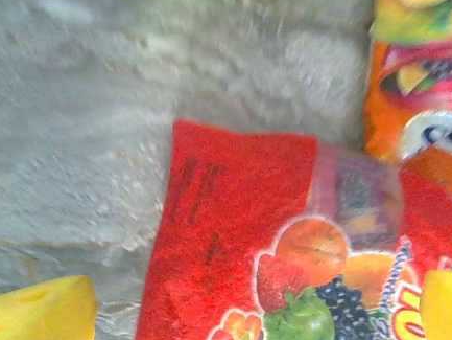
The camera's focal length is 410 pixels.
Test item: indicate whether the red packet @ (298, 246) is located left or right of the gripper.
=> right
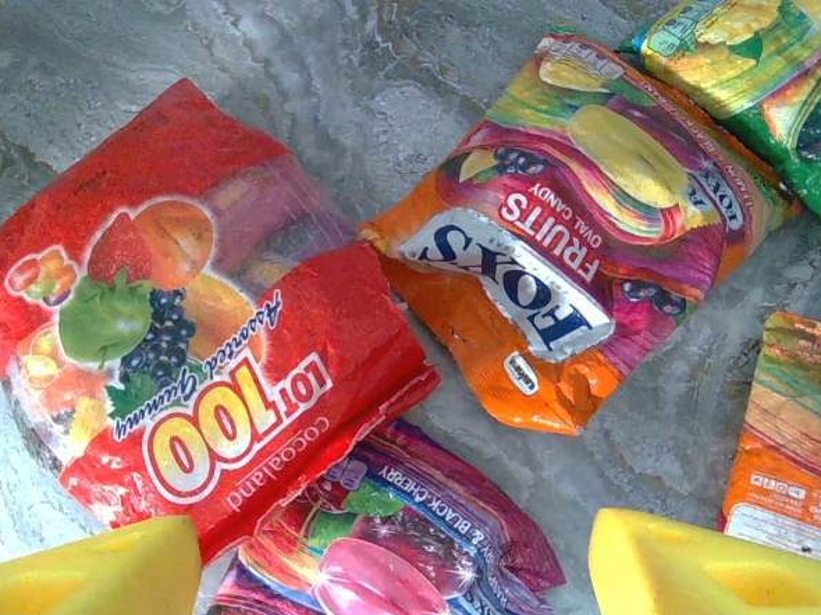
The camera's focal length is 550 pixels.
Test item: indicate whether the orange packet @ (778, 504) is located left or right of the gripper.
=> right
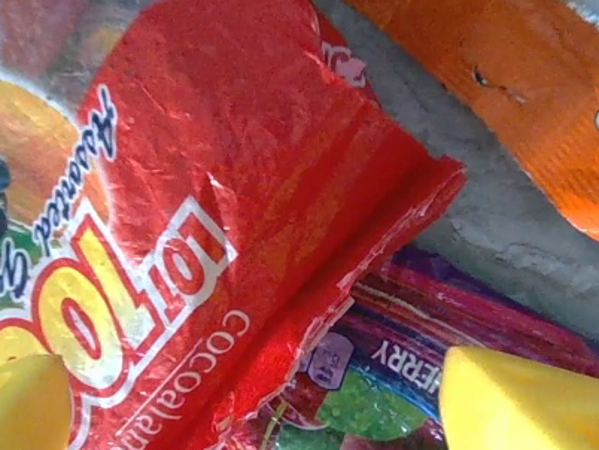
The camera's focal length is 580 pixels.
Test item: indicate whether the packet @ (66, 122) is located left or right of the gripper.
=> left
